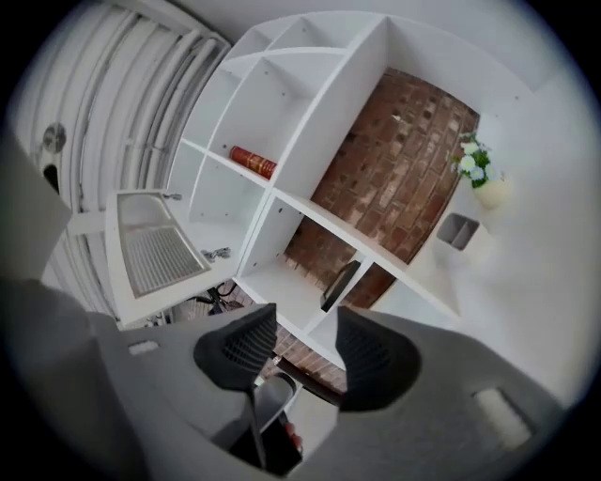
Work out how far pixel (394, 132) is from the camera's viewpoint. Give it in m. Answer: 0.441 m.
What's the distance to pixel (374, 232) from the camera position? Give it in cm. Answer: Its depth is about 54.0 cm.
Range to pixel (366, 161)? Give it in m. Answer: Around 0.507 m.
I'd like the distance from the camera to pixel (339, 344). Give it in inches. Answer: About 3.5 in from the camera.
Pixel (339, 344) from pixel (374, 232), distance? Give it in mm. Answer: They're about 532 mm apart.
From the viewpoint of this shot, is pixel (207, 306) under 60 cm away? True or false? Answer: False.
